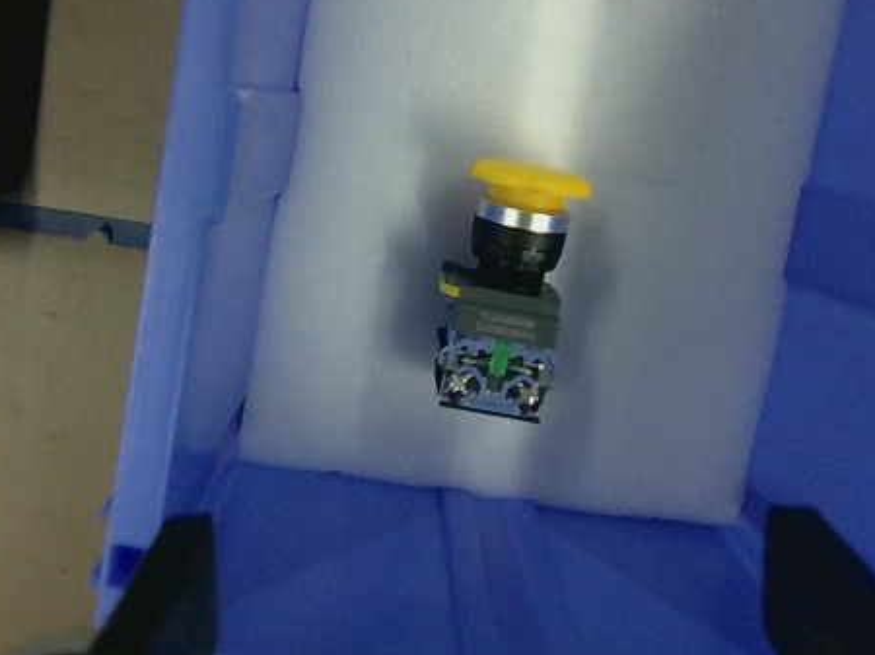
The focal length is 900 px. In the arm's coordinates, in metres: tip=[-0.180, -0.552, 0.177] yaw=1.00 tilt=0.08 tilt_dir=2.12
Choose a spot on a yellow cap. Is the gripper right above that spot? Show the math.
Yellow cap: pixel (520, 185)
Spot straight below the gripper: (447, 383)
Offset right in the image ≈ 0.023 m
Offset up in the image ≈ 0.061 m
Image right, in the arm's axes = (cos(yaw), sin(yaw)) = (cos(1.00), sin(1.00)) = (0.540, 0.841)
Image up, in the arm's axes = (-sin(yaw), cos(yaw)) = (-0.841, 0.540)
Move = offset right * image right + offset up * image up = 0.023 * (0.540, 0.841) + 0.061 * (-0.841, 0.540) = (-0.039, 0.052) m
Goal = tip + move = (-0.180, -0.552) + (-0.039, 0.052) = (-0.219, -0.500) m
Length of the move = sqrt((-0.039)^2 + 0.052^2) = 0.065 m
Lined up (within 0.02 m)? 0.065 >= 0.02, so no
